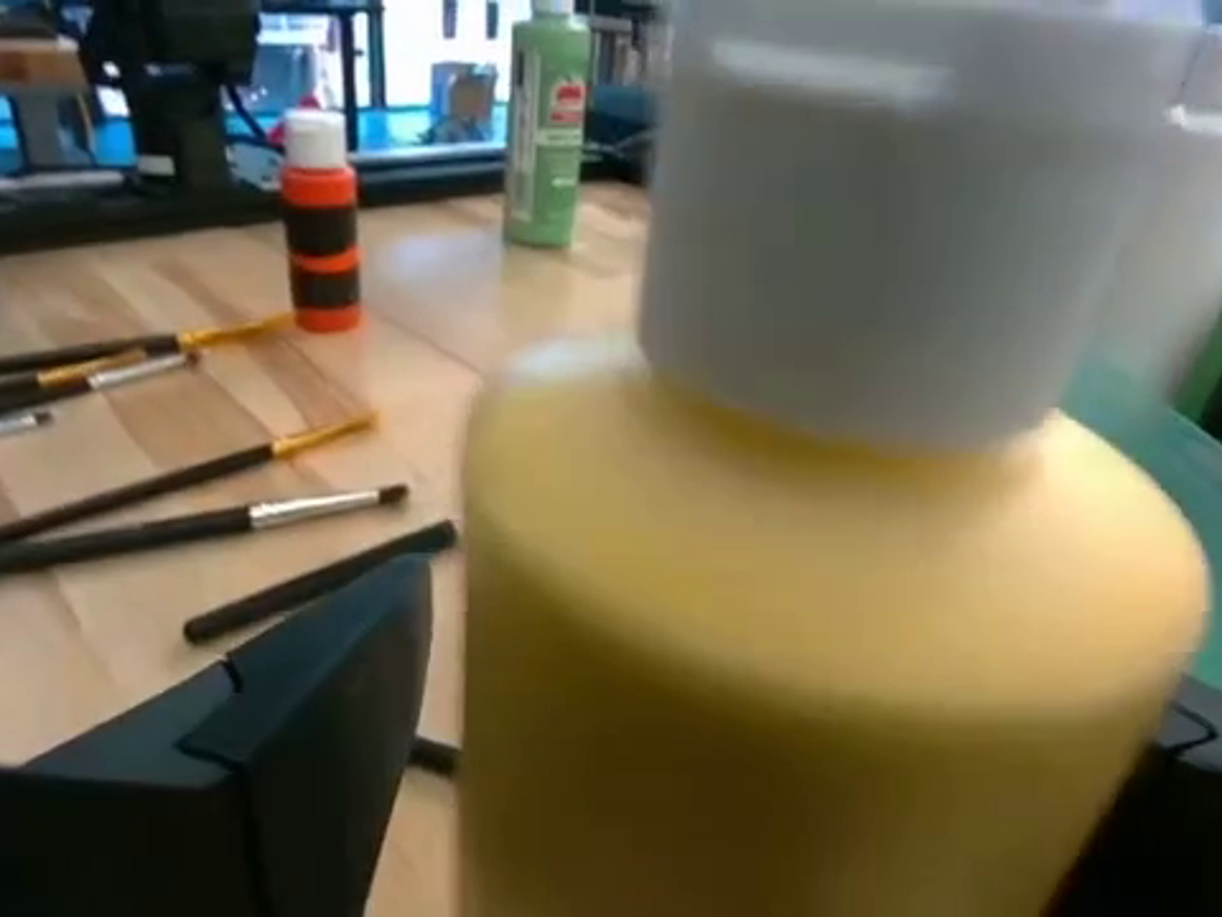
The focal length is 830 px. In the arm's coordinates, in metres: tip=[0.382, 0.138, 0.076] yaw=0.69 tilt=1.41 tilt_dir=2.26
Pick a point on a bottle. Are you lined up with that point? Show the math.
Bottle: pixel (846, 587)
Where the gripper would land if lowered straight down: below the picture
Gap right in the picture: about 0.004 m
Gap up in the picture: about -0.047 m, ignoring height (the point only appears above the landing spot because of the viewpoint)
Picture right, in the arm's axes = (cos(yaw), sin(yaw)) = (cos(0.69), sin(0.69)) = (0.771, 0.637)
Picture up, in the arm's axes = (-sin(yaw), cos(yaw)) = (-0.637, 0.771)
Move = gap right * picture right + gap up * picture up = 0.004 * (0.771, 0.637) + (-0.047) * (-0.637, 0.771) = (0.033, -0.034) m
Target = tip + move = (0.382, 0.138) + (0.033, -0.034) = (0.415, 0.104) m
Distance to move = sqrt(0.033^2 + (-0.034)^2) = 0.047 m
Lined up (within 0.02 m)? 0.047 >= 0.02, so no
